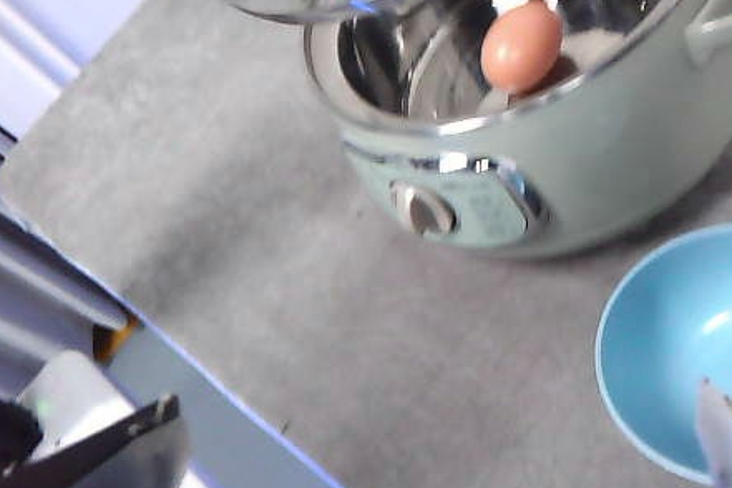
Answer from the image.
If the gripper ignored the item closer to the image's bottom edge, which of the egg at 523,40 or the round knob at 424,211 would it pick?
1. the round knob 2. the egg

2

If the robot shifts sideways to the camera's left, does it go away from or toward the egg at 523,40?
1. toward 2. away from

2

